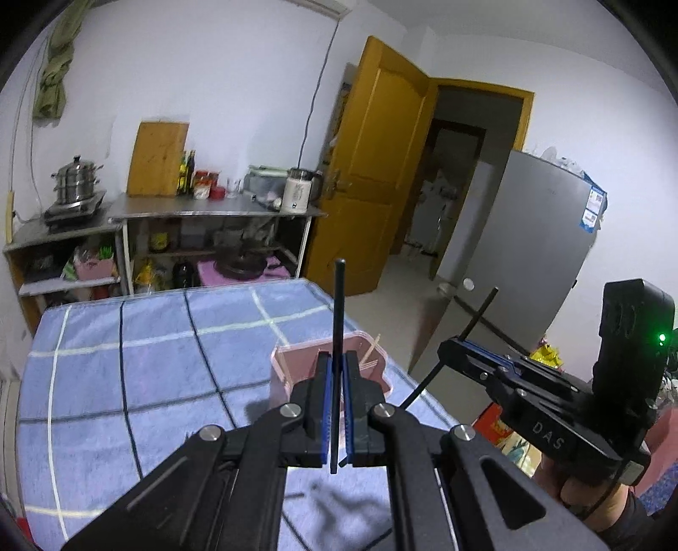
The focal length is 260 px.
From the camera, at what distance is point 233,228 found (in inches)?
61.20

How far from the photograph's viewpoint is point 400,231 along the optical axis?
3389 millimetres

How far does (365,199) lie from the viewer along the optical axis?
1.725 meters

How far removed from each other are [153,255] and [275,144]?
1.034 meters

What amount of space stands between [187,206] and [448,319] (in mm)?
1419

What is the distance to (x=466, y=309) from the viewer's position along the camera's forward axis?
112.7 cm

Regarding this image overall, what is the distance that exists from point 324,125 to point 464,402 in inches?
78.18

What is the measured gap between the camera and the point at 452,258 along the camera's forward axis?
290.8 cm

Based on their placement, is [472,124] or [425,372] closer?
[425,372]

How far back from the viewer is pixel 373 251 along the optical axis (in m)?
2.088

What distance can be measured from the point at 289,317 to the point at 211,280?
0.931 m

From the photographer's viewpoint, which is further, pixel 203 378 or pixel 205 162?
pixel 205 162

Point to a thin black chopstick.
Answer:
(339,322)

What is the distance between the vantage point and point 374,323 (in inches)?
76.37

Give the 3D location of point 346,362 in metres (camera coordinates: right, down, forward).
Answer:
(0.005, 0.031, 0.111)

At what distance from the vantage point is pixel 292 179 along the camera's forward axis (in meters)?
1.279

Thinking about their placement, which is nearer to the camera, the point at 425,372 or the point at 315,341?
the point at 315,341

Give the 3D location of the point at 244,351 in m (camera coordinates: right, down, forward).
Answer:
(-0.169, 0.113, 0.460)
